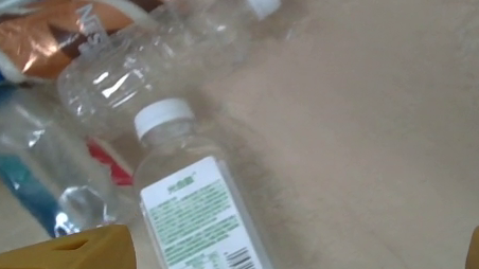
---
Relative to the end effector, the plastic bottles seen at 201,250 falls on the left.
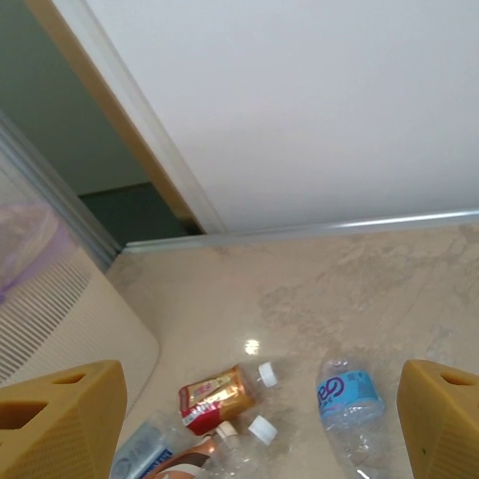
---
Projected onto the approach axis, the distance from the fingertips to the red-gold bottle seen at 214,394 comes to 287 mm.
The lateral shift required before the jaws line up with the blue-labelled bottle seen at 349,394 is 97 mm to the right.
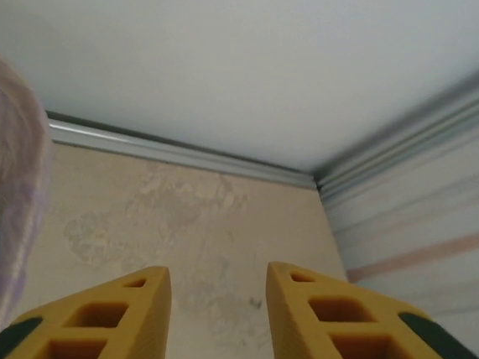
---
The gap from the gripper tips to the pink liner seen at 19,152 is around 187 mm.
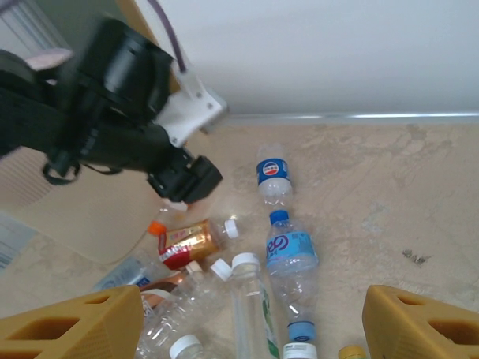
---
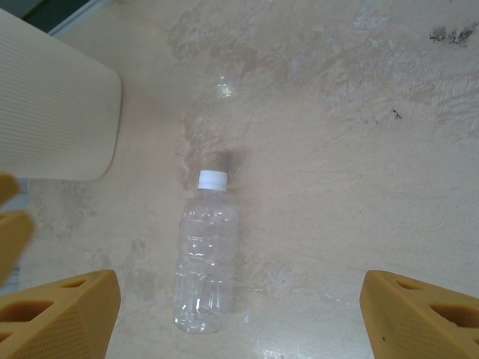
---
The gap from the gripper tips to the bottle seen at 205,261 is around 213 mm.
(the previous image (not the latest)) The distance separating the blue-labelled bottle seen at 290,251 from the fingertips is 337 mm.
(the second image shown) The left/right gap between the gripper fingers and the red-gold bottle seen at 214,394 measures 62 mm to the left.
